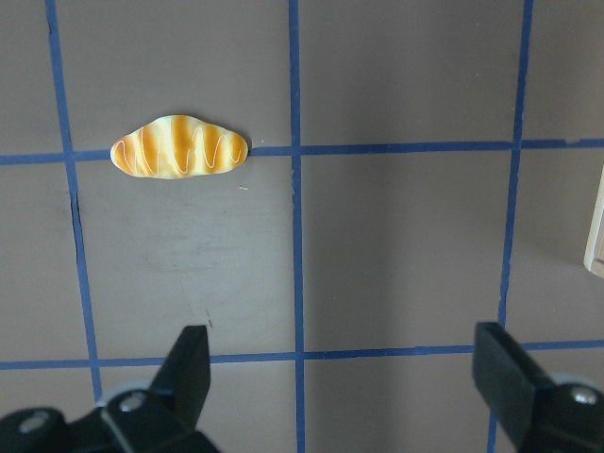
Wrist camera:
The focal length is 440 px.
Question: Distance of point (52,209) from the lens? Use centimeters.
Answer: 47.8

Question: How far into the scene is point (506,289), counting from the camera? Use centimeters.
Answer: 51.7

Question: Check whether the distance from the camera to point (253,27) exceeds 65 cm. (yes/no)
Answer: No

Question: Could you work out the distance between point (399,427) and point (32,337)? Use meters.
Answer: 0.452

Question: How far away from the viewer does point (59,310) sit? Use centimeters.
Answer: 50.3

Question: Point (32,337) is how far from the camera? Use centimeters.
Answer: 50.9

